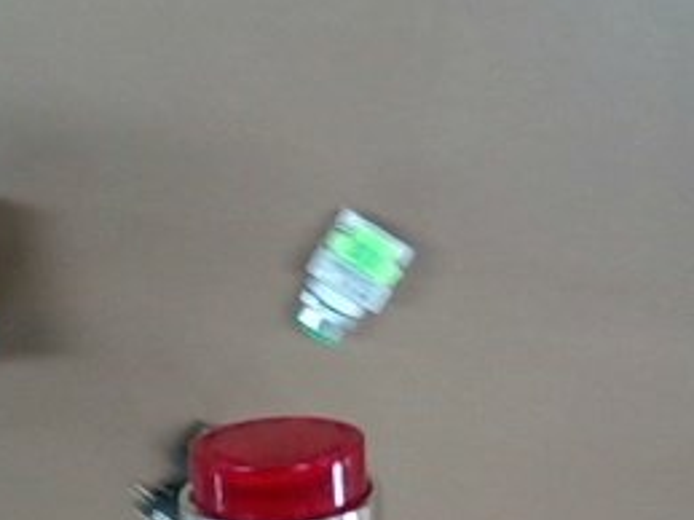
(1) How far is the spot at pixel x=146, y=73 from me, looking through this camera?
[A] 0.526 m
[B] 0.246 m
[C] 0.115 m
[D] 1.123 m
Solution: [A]
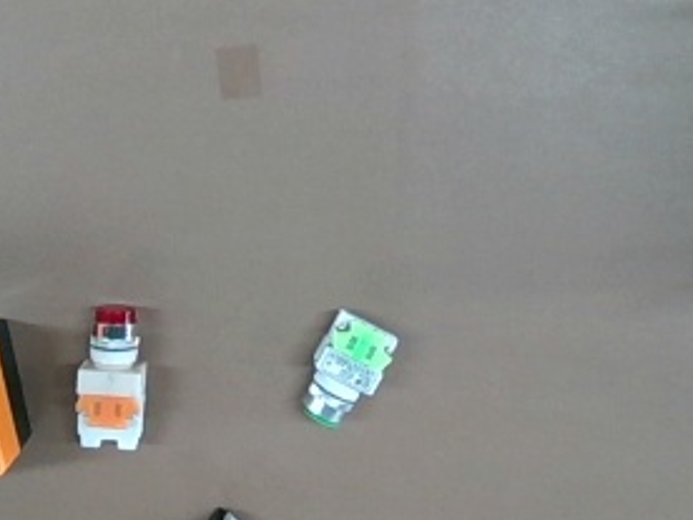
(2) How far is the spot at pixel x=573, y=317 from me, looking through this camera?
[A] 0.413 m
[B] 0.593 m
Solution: [B]
